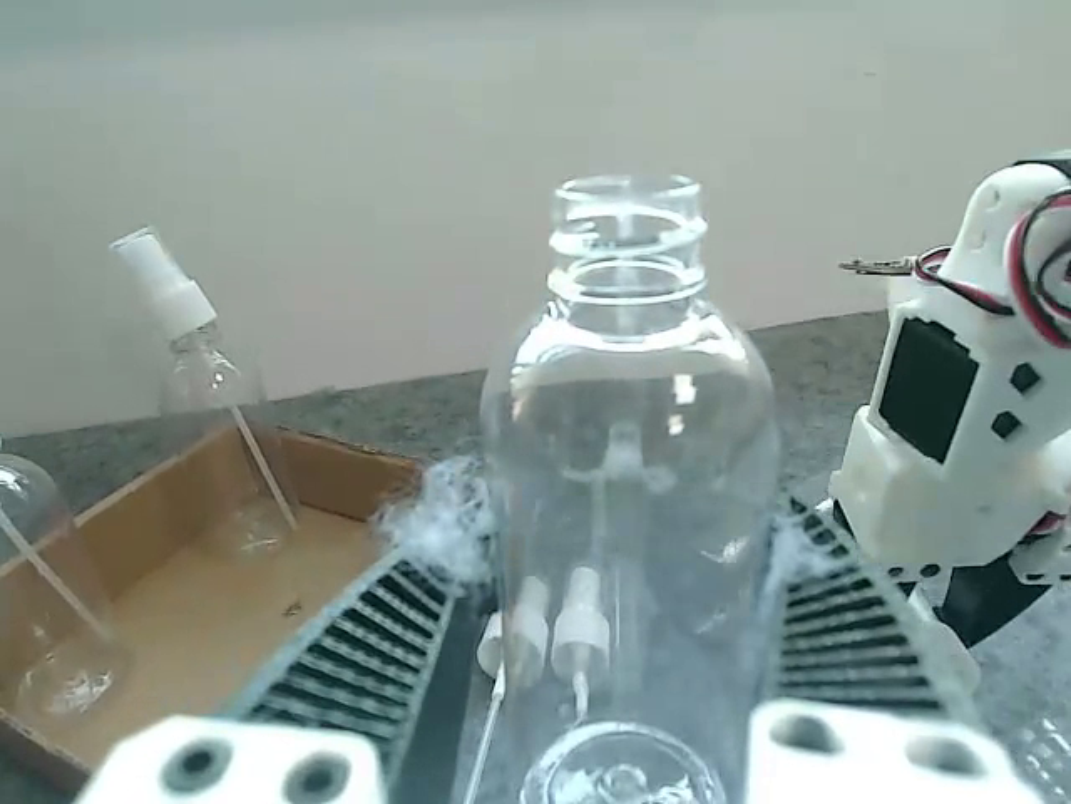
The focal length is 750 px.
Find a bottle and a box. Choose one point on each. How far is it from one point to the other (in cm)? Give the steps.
Bottle: pixel (210, 397), depth ~ 30.8 cm
Box: pixel (198, 615), depth ~ 30.6 cm
Difference across the image ~ 8.8 cm
Depth difference = 30.8 - 30.6 = 0.2 cm
Total distance = sqrt(difference across the image**2 + depth difference**2) = sqrt(8.8**2 + 0.2**2) = 8.8 cm
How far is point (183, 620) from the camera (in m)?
0.305
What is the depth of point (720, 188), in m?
0.458
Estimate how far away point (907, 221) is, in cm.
49.2
